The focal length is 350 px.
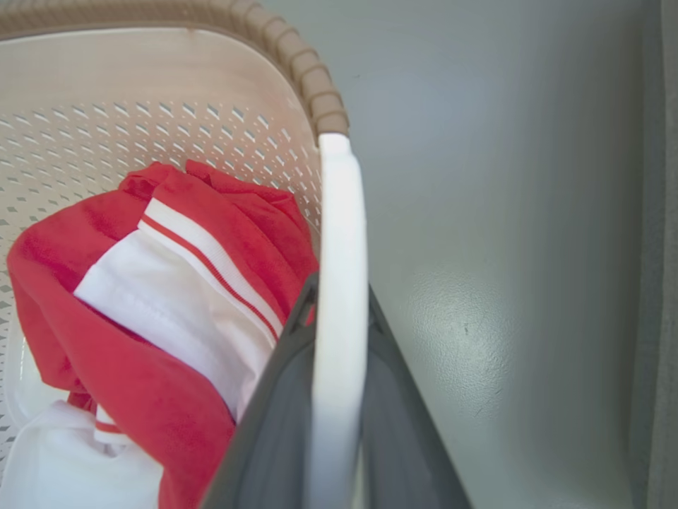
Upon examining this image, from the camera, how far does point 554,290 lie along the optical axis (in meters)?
0.300

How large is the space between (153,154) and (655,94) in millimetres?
336

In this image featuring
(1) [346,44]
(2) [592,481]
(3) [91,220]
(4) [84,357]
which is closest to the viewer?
(4) [84,357]

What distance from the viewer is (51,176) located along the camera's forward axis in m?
0.213

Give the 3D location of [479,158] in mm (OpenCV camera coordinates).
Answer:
(133, -91, 332)

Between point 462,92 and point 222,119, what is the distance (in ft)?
0.859

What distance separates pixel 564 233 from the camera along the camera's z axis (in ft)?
1.009

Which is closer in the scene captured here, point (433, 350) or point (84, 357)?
point (84, 357)

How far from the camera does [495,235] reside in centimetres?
31.7

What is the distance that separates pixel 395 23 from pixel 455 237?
0.242 metres

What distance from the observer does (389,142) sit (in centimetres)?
34.7

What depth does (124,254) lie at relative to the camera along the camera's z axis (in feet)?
0.553

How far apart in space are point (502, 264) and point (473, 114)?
149mm

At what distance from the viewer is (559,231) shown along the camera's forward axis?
30.9 cm

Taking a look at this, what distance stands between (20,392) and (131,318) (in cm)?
16.3

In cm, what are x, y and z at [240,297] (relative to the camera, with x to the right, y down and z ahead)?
(-5.0, 2.2, 17.4)

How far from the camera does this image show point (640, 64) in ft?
1.064

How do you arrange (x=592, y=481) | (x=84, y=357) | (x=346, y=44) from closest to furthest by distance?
1. (x=84, y=357)
2. (x=592, y=481)
3. (x=346, y=44)

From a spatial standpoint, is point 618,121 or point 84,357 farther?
point 618,121

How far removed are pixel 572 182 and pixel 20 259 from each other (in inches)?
16.16

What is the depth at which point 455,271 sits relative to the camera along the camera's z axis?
12.42 inches

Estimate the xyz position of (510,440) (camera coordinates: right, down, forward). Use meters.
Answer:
(0.140, 0.151, 0.284)

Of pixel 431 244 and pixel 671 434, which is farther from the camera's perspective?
pixel 431 244
